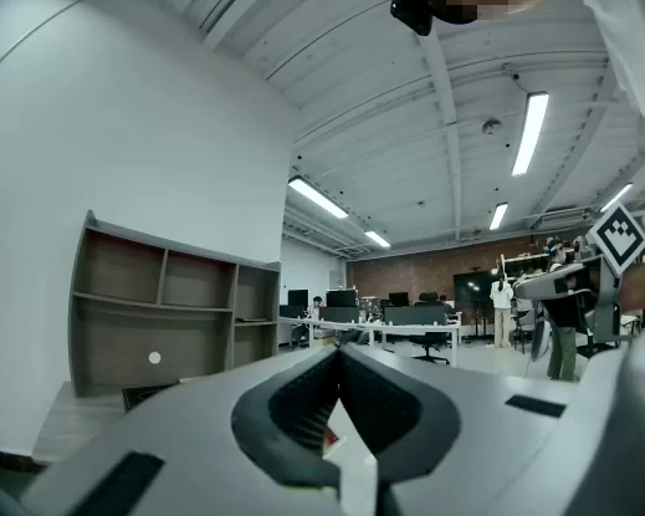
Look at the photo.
How much distance separates the camera from the hutch at (169, 317) in metres? Digits only.
Answer: 0.65
What's the distance to the point at (170, 215) from the camera position in metres? Digits only.
Answer: 0.70
Is the point at (328, 305) at less than 7.3 m from the camera? Answer yes or no.
Answer: yes
Could you estimate how far the point at (380, 218) is from the camera in metres? Digits only.
Answer: 4.01
Which of the point at (393, 167) and the point at (479, 287) is at the front, depth-wise?
Answer: point at (393, 167)
